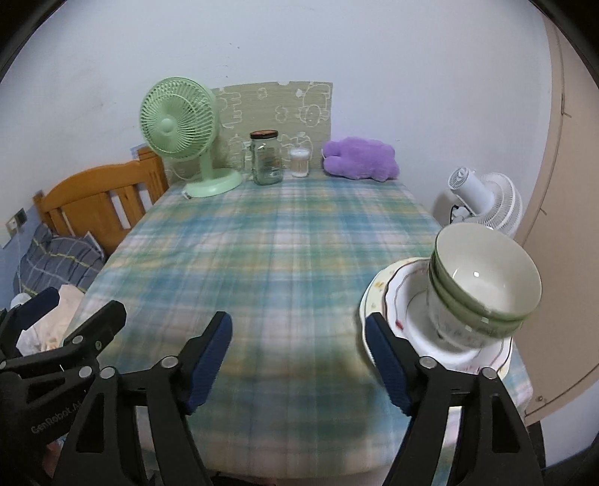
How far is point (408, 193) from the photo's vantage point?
0.566m

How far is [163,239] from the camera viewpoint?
410 mm

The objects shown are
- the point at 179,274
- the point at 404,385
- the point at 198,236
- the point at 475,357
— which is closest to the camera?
the point at 404,385

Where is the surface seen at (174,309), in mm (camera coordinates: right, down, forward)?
(-170, 75, 281)

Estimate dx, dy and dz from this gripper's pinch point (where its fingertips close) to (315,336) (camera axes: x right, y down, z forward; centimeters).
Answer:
(1.9, 5.7, 12.8)

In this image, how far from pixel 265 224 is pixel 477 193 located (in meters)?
0.636

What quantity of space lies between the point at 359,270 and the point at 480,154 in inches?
31.39

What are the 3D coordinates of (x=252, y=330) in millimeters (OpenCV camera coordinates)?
(-54, 90, 262)

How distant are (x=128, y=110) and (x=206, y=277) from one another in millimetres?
697

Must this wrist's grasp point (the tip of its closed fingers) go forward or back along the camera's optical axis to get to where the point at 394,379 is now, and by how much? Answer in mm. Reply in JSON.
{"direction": "back", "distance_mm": 56}

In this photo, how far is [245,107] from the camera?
0.563 m

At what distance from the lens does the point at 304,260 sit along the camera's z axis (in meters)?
0.359

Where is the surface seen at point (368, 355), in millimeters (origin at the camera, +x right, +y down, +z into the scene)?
(79, 111, 232)

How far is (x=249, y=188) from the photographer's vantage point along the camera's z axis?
57.7cm

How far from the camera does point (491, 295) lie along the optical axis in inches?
7.13

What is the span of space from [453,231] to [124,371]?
416 mm

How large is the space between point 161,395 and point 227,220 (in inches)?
17.01

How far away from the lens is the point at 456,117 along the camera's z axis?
1.796ft

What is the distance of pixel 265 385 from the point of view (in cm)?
20.9

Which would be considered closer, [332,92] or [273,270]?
[273,270]

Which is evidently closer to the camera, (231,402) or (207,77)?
(231,402)

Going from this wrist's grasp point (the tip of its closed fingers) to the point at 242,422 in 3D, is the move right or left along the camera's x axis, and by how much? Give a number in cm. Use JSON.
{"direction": "left", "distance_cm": 5.5}

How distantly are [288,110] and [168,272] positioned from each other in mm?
545

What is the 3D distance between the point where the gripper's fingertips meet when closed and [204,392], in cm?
7.1

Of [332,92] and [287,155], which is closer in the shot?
[332,92]

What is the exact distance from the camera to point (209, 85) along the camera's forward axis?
506mm

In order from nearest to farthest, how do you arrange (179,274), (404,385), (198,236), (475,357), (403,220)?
(404,385) < (475,357) < (179,274) < (198,236) < (403,220)
